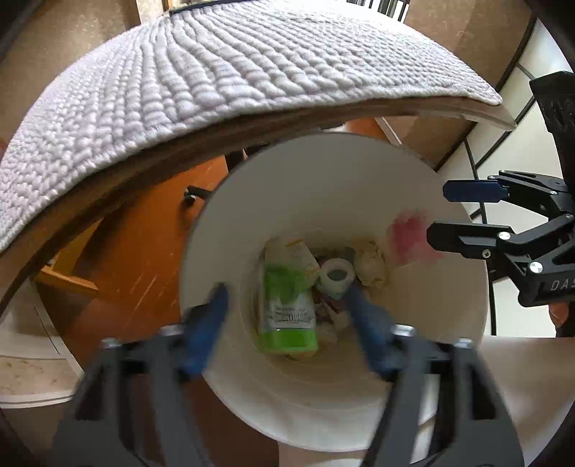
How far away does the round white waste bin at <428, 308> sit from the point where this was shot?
The camera depth at the round white waste bin at <428, 308> is 21.9 centimetres.
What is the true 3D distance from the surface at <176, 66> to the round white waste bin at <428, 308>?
The round white waste bin at <428, 308> lies at a distance from the surface at <176, 66> of about 33.4 centimetres.
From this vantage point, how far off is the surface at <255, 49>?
Judging by eye, the surface at <255, 49> is 10.3 centimetres from the camera.
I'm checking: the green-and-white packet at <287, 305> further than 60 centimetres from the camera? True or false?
false
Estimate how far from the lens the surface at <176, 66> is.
The camera depth at the surface at <176, 66> is 9.5 centimetres.
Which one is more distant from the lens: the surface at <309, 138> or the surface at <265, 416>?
Comparing the surface at <265, 416> and the surface at <309, 138>, the more distant object is the surface at <309, 138>.
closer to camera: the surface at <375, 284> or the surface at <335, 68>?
Comparing how far the surface at <375, 284> and the surface at <335, 68> are from the camera, the nearer is the surface at <335, 68>.
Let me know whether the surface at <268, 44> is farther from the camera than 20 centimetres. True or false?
false
